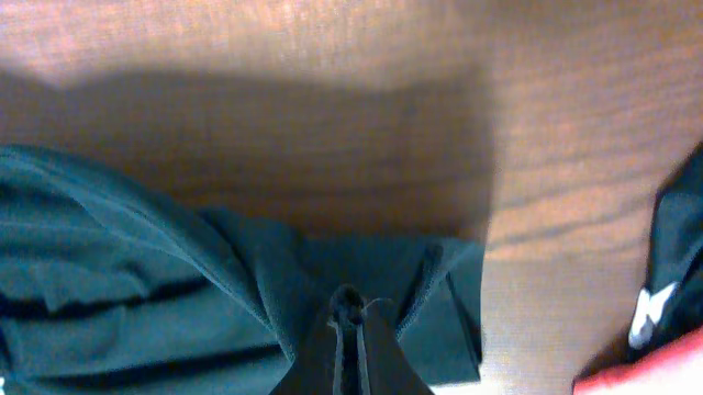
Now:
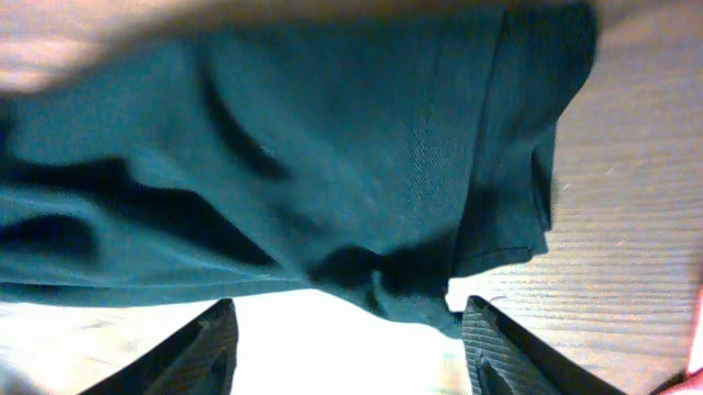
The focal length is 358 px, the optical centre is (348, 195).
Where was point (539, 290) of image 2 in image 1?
out of view
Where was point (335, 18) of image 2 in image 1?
[353, 233]
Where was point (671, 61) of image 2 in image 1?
[520, 271]
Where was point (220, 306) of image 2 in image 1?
on the gripper
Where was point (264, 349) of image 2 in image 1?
out of view
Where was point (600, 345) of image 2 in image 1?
out of view
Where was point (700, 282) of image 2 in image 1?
out of view
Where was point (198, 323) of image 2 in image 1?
on the gripper
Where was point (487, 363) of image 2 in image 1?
on the gripper
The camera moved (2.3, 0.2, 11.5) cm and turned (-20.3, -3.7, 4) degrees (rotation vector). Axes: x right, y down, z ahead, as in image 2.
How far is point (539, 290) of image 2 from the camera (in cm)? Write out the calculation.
Match in image 1: out of view, so can't triangulate
Estimated depth: about 18.3 cm
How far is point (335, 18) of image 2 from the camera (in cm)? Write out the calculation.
Match in image 1: (353, 233)
Lens distortion: small
With the camera's turn undone = (353, 233) rotated by (20.3, 3.7, -4) degrees = (375, 103)
Disparity in y = 103 - 18 = 85 px
Pixels from centre = 103 - 195 = -92 px
Depth = (focal length * move down - pixels from centre * move ahead) / disparity = (358 * 0.2 - (-92) * 11.5) / 85 = (71.6 - (-1058)) / 85 = 1129.6 / 85 = 13.3 cm
